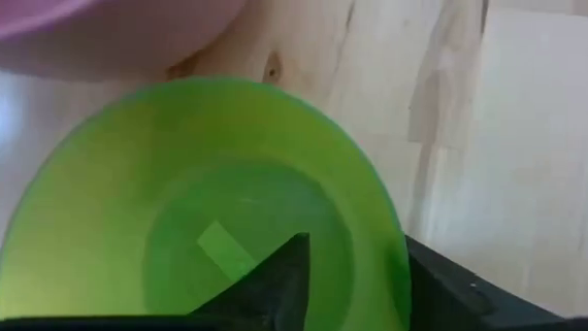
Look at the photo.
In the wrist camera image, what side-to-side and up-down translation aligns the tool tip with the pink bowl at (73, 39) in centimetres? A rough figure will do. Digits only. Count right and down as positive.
-7, -6
